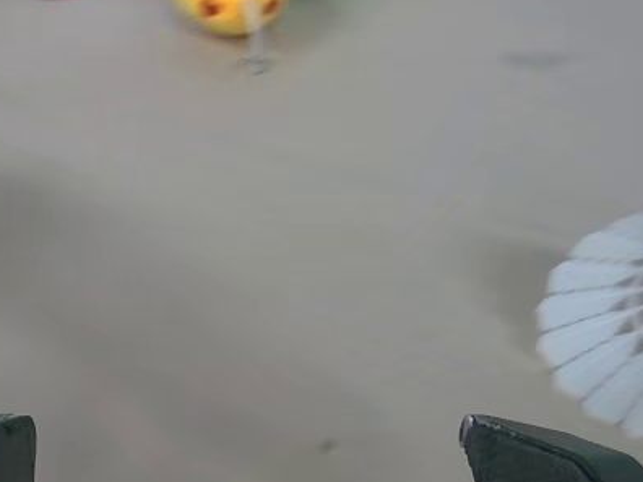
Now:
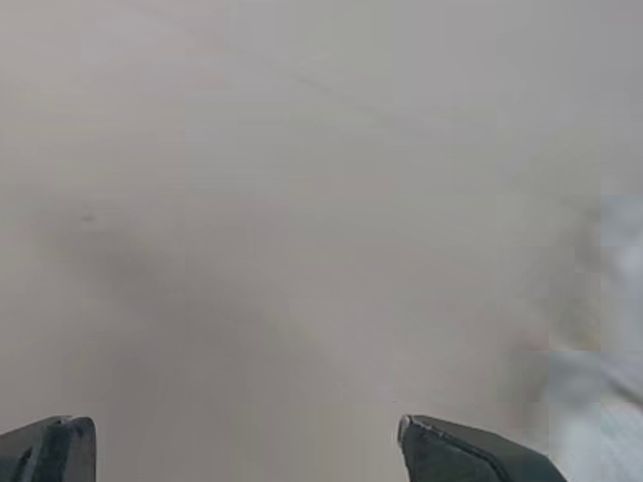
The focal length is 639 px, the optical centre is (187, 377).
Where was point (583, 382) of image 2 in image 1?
out of view
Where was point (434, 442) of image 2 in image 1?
on the gripper
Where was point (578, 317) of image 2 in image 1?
out of view
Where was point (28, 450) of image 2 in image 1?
on the gripper
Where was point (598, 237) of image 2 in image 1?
out of view
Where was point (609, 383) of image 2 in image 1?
out of view
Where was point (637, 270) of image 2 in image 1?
out of view
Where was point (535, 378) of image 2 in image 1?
out of view
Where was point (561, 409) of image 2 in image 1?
out of view
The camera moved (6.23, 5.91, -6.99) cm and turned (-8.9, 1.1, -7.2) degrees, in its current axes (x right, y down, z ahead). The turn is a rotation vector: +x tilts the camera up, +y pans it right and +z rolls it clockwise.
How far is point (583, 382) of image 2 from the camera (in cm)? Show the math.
Same point in image 1: out of view, so can't triangulate
Depth ~ 21.5 cm
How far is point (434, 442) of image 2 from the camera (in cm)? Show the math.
Same point in image 1: it moves with the camera, so can't triangulate
Depth ~ 9.1 cm
